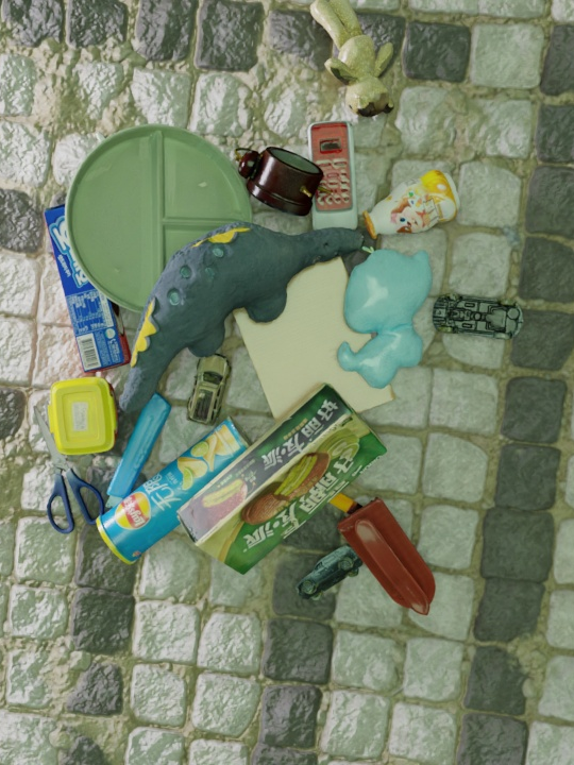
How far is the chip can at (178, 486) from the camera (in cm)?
119.2
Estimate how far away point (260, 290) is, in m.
1.086
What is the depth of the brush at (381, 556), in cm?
116.2
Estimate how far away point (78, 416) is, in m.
1.156
